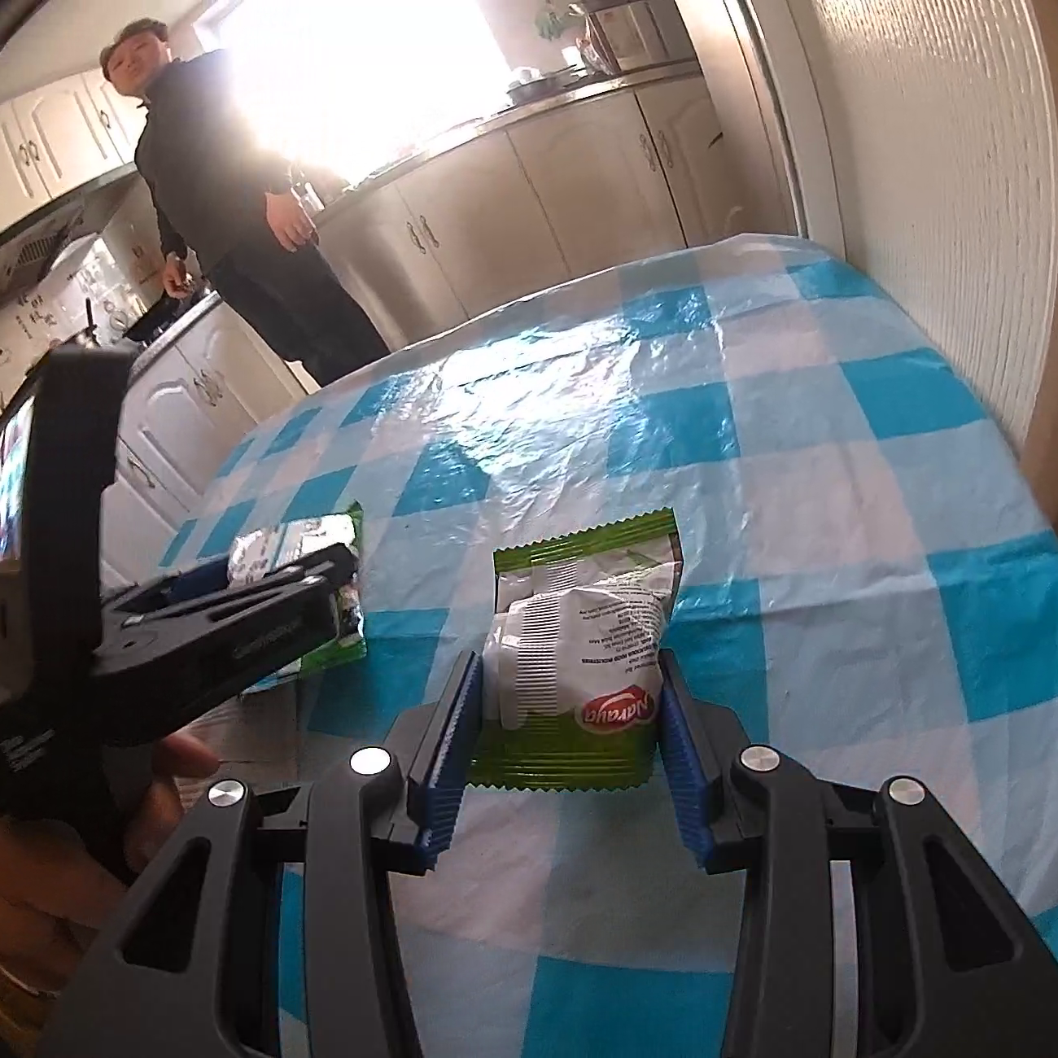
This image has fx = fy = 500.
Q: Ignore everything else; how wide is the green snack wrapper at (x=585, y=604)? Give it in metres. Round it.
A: Just about 0.04 m.
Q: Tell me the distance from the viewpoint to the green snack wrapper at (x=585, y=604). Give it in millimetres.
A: It's 120 mm away.
